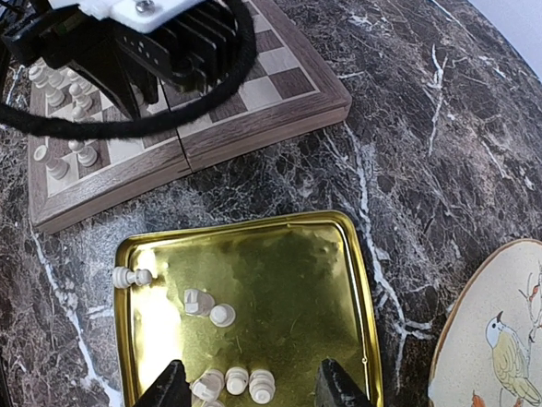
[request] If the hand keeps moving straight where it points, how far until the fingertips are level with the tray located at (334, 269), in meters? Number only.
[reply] 0.117
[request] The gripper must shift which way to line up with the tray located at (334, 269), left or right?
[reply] right
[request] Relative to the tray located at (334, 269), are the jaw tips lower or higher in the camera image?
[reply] lower
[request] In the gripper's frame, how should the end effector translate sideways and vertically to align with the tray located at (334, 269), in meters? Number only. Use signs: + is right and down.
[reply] [0.058, 0.041]
